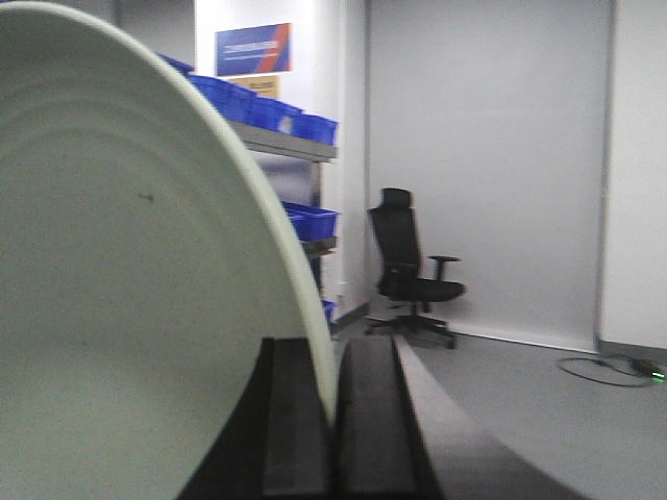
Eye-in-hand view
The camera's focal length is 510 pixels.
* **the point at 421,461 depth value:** 7.4 cm
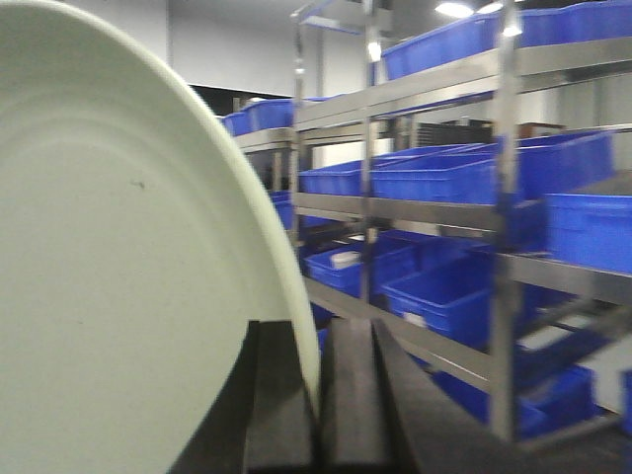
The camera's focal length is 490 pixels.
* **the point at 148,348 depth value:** 15.9 cm
